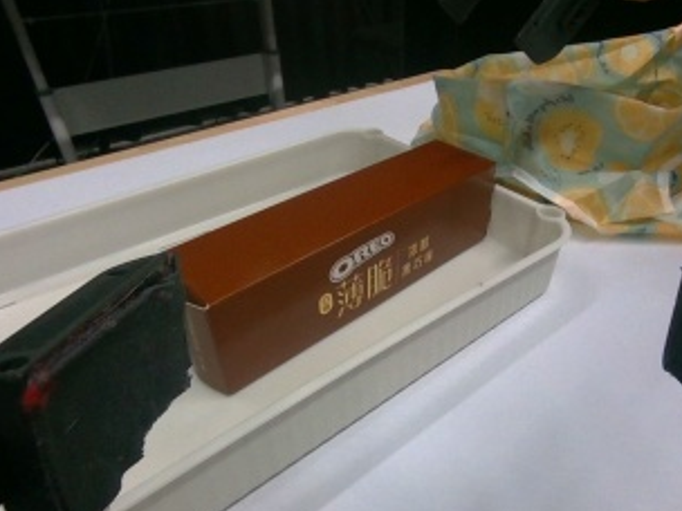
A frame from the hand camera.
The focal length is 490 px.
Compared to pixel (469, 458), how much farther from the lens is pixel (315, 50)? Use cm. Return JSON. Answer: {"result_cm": 151.3}
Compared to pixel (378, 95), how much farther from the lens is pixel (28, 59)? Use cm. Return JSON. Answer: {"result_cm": 81.0}
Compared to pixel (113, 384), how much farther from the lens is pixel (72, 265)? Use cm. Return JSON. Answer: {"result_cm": 23.7}
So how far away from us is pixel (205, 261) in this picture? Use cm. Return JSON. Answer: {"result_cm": 21.5}
